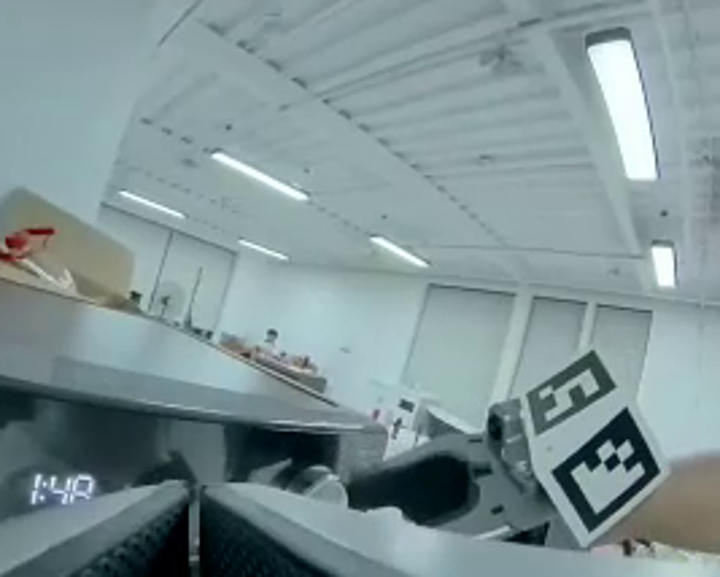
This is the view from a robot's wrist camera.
Is point column 481, row 465 at a shallower depth than the lit display at column 60, row 486? Return a boolean.
Answer: False
please estimate depth for point column 319, row 106
Answer: About 9.5 ft.
Tell me which of point column 424, row 122 and point column 475, row 521 sits nearer to the lens.
Answer: Point column 475, row 521.
Next, the distance between point column 333, row 238 and the lit display at column 60, row 486.
Answer: About 17.3 ft.
Which object has the greater depth, point column 341, row 138 or point column 333, row 238?
Answer: Point column 333, row 238.
Give me the depth of point column 459, row 276.
Answer: About 20.0 ft.
